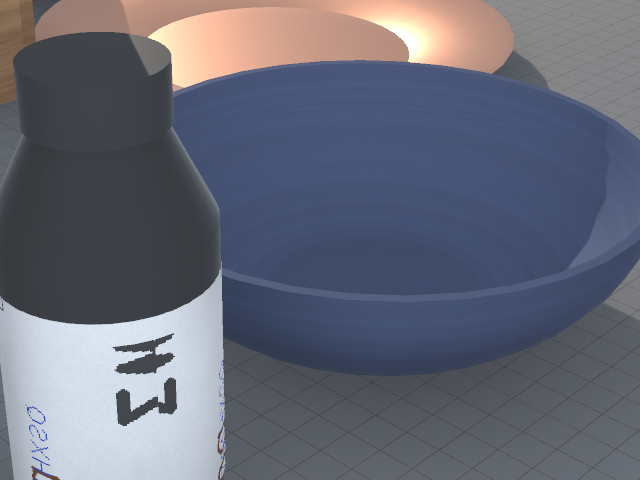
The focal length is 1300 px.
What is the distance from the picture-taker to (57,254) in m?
0.245

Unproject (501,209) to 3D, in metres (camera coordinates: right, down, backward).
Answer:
(0.058, -0.010, -0.417)

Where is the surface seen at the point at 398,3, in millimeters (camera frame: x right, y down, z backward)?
(37, -110, -608)

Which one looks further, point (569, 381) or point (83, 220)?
point (569, 381)

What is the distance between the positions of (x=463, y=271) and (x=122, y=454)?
16.1cm

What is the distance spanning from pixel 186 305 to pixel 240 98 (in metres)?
0.178

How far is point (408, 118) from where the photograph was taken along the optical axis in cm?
43.8

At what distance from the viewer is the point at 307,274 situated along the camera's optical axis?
395mm

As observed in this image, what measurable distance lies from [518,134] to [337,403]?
12.6 cm

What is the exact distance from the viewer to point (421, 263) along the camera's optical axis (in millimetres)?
402

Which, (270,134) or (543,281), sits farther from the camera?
(270,134)

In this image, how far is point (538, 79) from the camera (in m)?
0.553

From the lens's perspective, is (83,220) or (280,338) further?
(280,338)

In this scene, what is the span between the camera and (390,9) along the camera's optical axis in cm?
60.6

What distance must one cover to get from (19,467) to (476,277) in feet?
0.542

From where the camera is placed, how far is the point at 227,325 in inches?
12.67

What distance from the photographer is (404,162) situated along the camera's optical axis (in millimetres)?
435
